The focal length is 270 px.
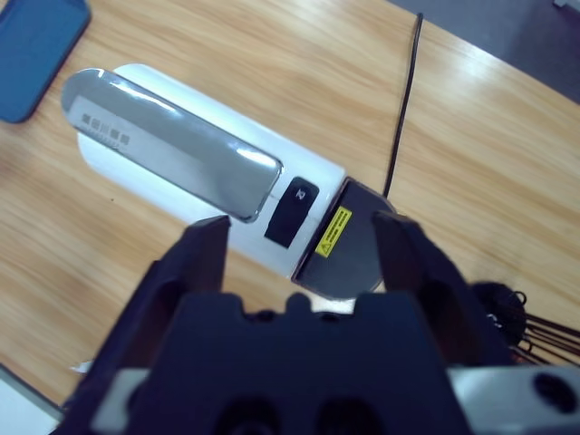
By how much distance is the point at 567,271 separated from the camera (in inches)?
15.40

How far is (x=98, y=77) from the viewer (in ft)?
0.618

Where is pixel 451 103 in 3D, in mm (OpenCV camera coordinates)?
(231, -190, 401)

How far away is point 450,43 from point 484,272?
1.146 ft

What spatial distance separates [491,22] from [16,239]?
68.50 inches

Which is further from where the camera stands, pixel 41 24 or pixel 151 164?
pixel 41 24

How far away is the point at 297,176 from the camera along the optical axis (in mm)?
184

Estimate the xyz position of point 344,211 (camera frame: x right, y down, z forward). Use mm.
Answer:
(41, -17, 234)

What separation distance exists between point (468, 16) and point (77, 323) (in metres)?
1.683

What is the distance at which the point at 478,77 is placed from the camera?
40.1 cm

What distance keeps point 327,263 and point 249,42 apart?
37.9 cm

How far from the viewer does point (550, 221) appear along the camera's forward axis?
0.393 m

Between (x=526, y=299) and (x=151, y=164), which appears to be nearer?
(x=151, y=164)

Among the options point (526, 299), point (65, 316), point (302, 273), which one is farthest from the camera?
point (65, 316)

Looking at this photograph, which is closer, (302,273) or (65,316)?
(302,273)

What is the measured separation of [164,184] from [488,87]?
18.57 inches

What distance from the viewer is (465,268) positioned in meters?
0.396

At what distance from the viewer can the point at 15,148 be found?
42.2cm

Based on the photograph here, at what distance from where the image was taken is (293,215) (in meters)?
0.183

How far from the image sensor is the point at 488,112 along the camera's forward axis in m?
0.399

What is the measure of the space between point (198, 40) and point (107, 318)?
17.81 inches

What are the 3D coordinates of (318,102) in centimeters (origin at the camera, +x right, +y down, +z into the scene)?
(3.2, -19.4, 40.8)

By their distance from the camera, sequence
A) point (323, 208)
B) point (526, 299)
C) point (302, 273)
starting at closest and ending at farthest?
1. point (323, 208)
2. point (302, 273)
3. point (526, 299)
